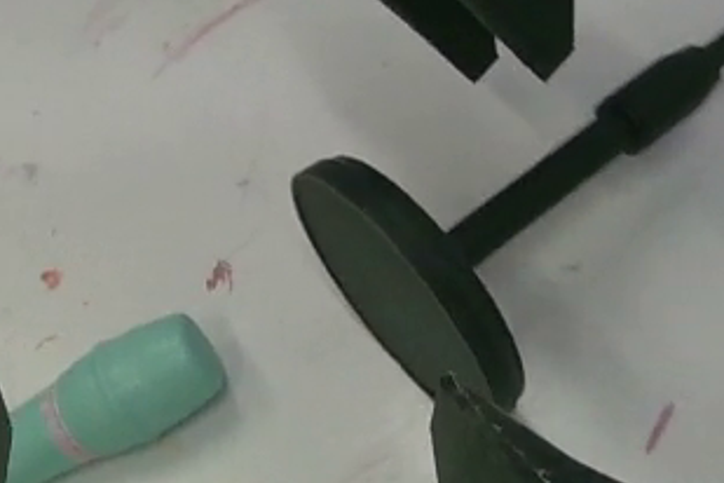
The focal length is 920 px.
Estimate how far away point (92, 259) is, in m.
0.455
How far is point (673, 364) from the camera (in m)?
0.334
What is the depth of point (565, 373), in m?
0.346
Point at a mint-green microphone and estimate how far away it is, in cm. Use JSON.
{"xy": [144, 381], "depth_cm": 36.3}
